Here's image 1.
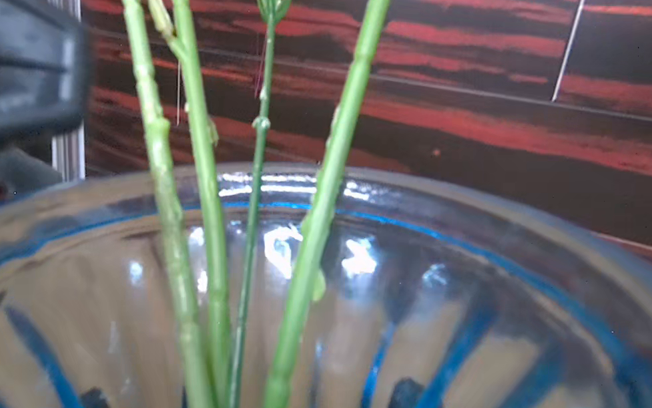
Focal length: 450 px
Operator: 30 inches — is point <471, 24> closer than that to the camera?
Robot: yes
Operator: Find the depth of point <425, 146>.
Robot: Close to 21.2 inches.
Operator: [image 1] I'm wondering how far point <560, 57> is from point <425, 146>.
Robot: Around 5.7 inches.
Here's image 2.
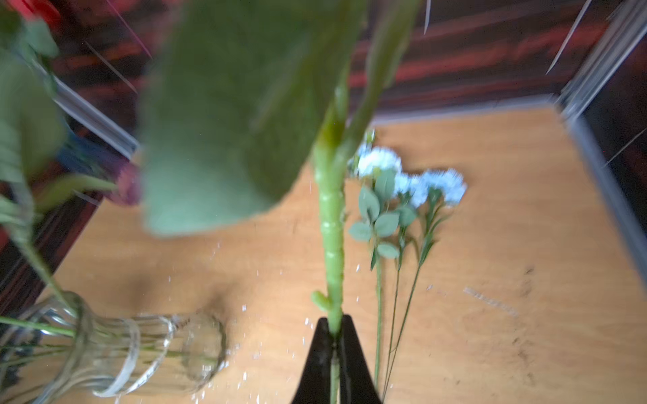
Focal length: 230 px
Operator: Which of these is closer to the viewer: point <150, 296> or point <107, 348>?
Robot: Point <107, 348>, it seems.
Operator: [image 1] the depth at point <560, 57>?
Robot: That's 18.6 inches.
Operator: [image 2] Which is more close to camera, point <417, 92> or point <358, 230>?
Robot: Point <358, 230> is closer.
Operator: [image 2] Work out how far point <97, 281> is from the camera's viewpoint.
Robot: Roughly 20.1 inches.
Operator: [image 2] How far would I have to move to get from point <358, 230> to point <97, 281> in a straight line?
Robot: About 23.6 inches, straight-line.
